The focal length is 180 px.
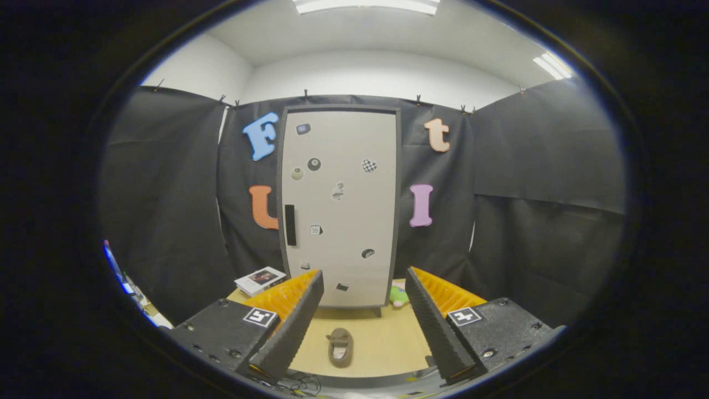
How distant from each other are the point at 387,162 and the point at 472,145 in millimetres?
993

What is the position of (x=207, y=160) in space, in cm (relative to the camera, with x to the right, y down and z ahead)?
(-101.9, -35.7, 86.2)

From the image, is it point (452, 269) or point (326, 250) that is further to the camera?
point (452, 269)

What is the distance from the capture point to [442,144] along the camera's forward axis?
104.6cm

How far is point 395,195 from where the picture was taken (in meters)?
0.55

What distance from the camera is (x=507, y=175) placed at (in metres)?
0.99

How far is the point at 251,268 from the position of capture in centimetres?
107.7

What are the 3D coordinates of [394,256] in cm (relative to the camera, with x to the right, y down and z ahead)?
(11.7, 19.4, 58.5)

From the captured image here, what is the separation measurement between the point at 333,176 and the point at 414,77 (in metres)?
1.22

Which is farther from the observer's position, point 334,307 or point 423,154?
point 423,154

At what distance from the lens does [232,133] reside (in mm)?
979

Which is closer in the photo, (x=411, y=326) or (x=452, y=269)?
(x=411, y=326)

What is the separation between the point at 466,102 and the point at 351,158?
122.2cm

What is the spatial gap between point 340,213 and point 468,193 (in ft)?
3.33

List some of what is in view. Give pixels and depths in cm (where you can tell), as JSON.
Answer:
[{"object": "brown slipper", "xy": [339, 347]}, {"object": "tall pale shoe cabinet", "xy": [338, 204], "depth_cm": 54.2}, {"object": "dark vertical handle", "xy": [289, 224], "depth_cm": 53.4}, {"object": "small white box", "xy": [261, 279], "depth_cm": 78.6}]

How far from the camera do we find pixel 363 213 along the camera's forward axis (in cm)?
55.1

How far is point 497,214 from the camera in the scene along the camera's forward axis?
104.3 centimetres

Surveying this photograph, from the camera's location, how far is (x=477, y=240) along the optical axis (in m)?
1.14
